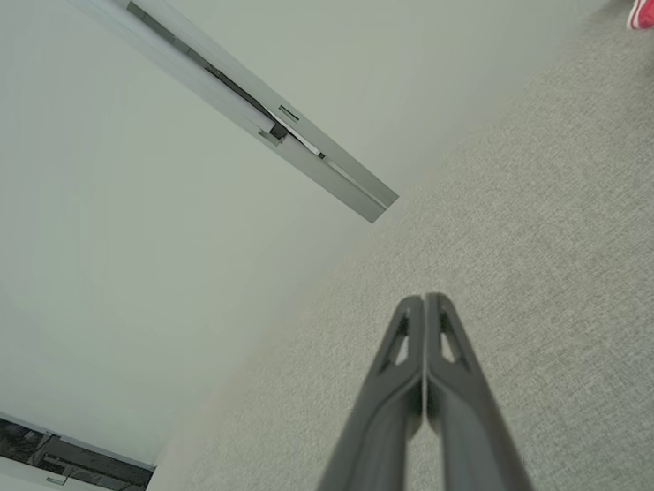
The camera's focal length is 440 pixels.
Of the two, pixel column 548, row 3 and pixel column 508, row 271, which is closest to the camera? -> Pixel column 508, row 271.
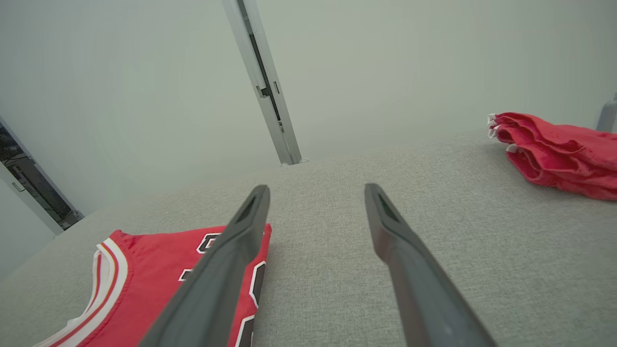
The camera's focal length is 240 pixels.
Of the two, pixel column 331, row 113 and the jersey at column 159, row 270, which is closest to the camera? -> The jersey at column 159, row 270.
